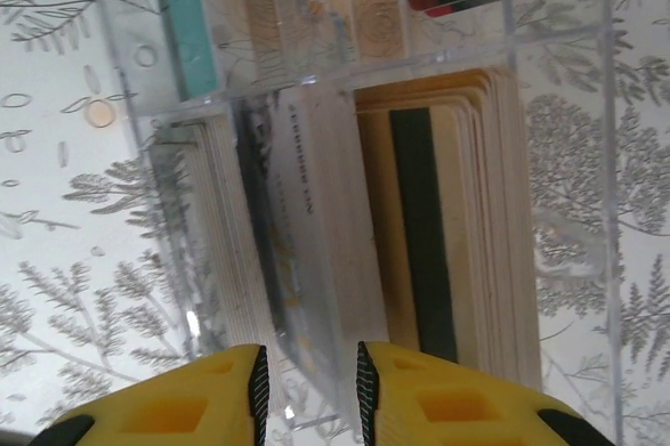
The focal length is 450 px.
**how much do i slide the jaws over and up or down so they're lined up on the teal card
Answer in inches.**
left by 1.8 in / up by 2.7 in

**If I'm looking through this camera, how far away is the teal card? Answer in inches.**
~6.0 in

